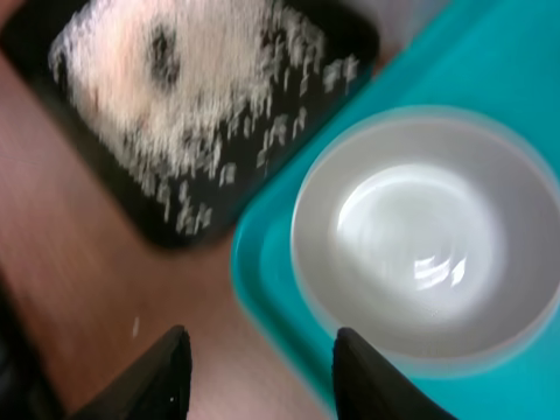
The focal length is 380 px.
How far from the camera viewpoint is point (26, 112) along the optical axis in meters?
0.330

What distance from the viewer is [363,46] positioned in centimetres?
25.8

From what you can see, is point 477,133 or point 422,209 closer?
point 477,133

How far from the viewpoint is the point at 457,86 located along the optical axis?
235 mm

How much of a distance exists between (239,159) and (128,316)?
0.136 metres

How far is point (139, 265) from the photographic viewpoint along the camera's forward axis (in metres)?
0.268

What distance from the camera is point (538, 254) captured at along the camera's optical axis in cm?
19.1

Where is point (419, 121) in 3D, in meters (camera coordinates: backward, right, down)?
(-0.191, 0.069, -0.044)

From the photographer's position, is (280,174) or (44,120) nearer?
(280,174)

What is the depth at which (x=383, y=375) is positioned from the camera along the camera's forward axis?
69 millimetres

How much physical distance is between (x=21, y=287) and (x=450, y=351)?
1.012ft

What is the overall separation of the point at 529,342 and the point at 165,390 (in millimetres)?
198

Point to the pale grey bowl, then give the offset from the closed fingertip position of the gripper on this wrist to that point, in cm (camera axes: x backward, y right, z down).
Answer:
(433, 238), offset (-12.2, 9.1, -1.8)

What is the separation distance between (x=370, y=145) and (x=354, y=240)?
0.058m

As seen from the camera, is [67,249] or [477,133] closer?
[477,133]

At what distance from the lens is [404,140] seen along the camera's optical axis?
0.203 meters

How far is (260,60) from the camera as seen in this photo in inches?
10.83

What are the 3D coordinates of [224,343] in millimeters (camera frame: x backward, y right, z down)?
(-240, -36, 85)
